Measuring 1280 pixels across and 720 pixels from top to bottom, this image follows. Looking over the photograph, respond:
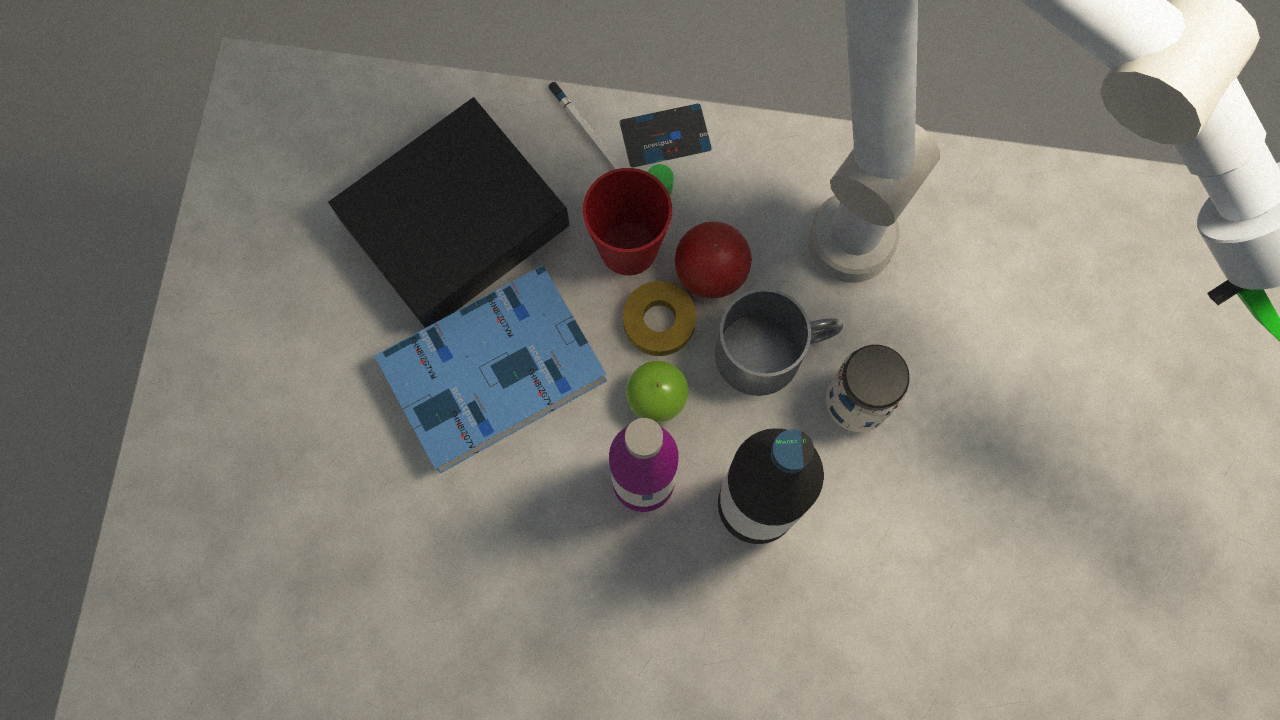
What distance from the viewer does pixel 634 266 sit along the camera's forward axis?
4.106 ft

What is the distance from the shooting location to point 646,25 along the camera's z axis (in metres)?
2.164

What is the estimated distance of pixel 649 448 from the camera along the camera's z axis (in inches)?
40.03

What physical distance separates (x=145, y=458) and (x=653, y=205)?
54.7cm

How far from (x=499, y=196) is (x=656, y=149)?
17.6cm

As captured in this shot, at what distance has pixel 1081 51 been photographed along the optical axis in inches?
84.73

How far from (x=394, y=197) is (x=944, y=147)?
558 mm

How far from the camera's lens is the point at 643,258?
1227 mm

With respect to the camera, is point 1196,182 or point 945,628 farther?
point 1196,182

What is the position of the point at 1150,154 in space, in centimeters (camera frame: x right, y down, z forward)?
(83.1, -33.5, 210.8)

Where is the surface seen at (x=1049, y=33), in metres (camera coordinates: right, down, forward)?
(0.683, -0.545, 2.160)

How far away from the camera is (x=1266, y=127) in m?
2.119

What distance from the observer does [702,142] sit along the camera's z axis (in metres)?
1.327

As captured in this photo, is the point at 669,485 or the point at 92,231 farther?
the point at 92,231

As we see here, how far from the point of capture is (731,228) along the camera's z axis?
1245 millimetres

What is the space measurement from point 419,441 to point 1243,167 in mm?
763

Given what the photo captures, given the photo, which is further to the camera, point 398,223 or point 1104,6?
point 398,223
